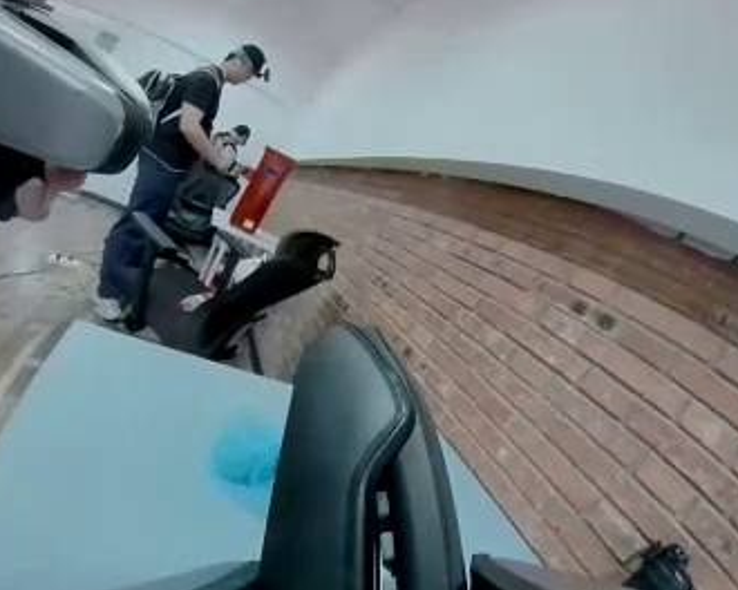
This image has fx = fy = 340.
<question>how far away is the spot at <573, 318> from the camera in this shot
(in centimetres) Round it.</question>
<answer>~67 centimetres.</answer>
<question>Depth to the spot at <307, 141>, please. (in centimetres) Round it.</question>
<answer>~318 centimetres.</answer>
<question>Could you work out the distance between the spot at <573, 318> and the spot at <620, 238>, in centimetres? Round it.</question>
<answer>~21 centimetres.</answer>
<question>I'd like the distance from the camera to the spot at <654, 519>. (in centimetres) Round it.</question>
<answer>~36 centimetres.</answer>
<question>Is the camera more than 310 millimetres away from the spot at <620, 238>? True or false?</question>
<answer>True.</answer>
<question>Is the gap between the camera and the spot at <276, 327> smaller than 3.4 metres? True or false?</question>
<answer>True.</answer>
